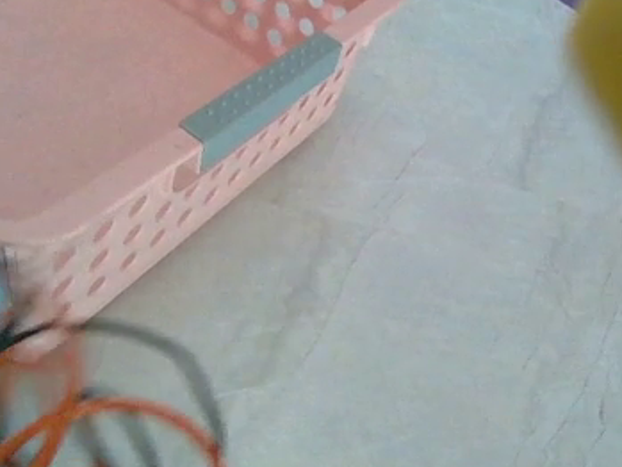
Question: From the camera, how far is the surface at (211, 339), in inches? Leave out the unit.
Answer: 10.6

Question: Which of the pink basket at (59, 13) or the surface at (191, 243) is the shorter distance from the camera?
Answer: surface at (191, 243)

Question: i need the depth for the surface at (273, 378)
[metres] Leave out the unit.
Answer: 0.265

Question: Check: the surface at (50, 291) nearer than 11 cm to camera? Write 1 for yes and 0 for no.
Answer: 0

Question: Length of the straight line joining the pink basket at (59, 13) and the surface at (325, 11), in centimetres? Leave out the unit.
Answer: 13.1

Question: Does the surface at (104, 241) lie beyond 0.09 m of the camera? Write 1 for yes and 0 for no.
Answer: 1

